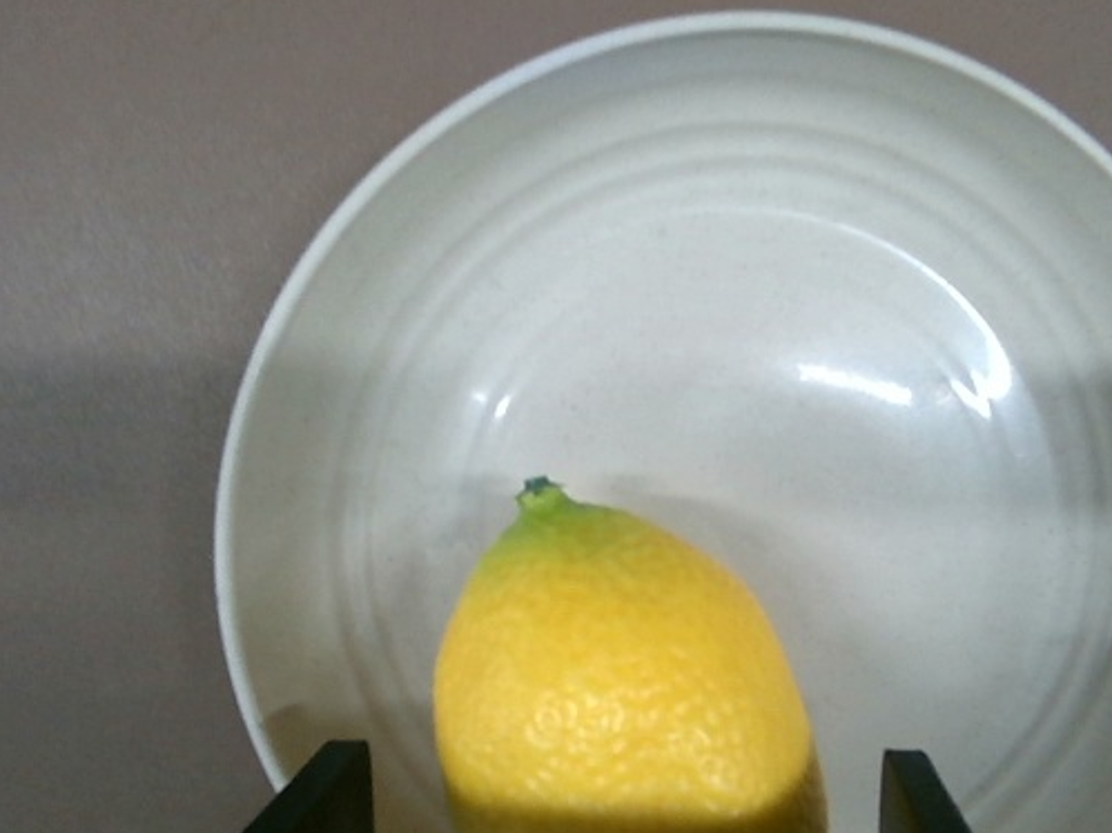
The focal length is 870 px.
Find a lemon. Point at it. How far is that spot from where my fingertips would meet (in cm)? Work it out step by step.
Where the fingertips would meet: at (628, 790), depth ≈ 16.4 cm
Lemon: at (627, 756), depth ≈ 12.3 cm
Ahead = object depth − fingertip depth = 12.3 − 16.4 = -4.1 cm
Right of the fingertips ≈ 0.2 cm
Down from the fingertips ≈ -2.0 cm
Distance = √(ahead² + right² + down²) = √((-4.1)² + 0.2² + (-2.0)²) = 4.6 cm
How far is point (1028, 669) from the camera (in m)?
0.184
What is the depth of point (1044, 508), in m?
0.180
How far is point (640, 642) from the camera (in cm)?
12.9
